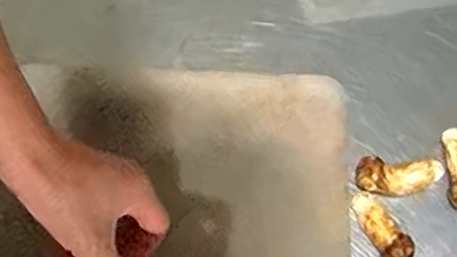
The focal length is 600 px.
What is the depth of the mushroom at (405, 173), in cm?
45.7
